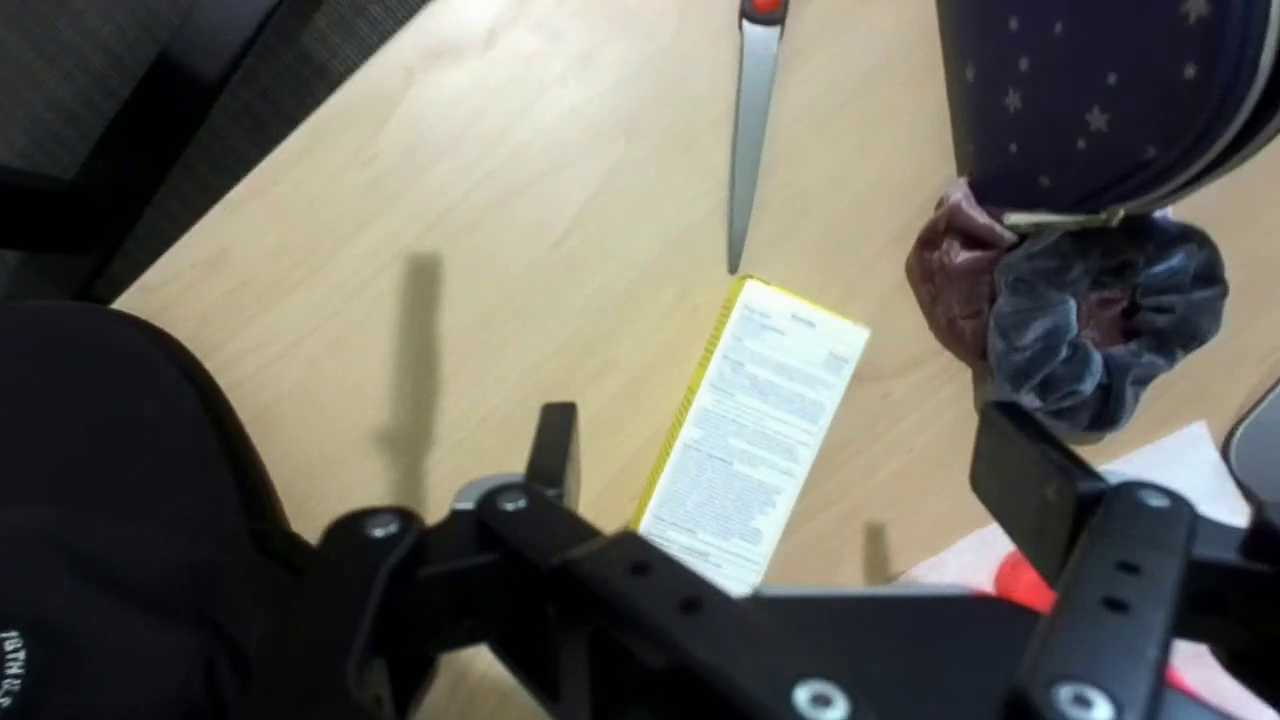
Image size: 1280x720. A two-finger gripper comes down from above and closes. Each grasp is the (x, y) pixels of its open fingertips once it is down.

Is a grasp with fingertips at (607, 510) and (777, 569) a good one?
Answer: No

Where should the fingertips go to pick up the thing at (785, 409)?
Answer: [[657, 391], [823, 460]]

